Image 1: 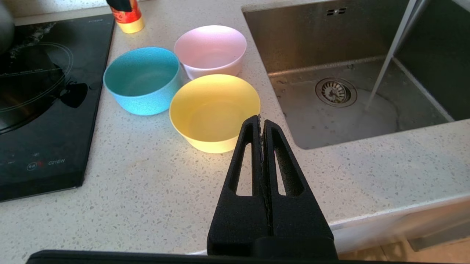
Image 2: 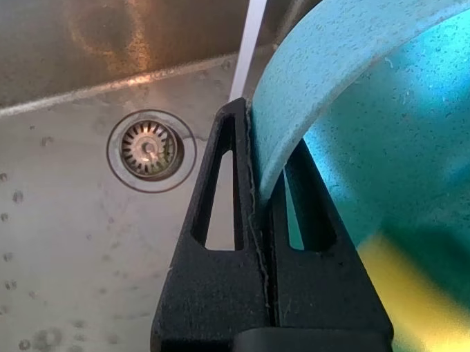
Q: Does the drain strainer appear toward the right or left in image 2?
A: Left.
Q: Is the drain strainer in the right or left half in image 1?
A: Right.
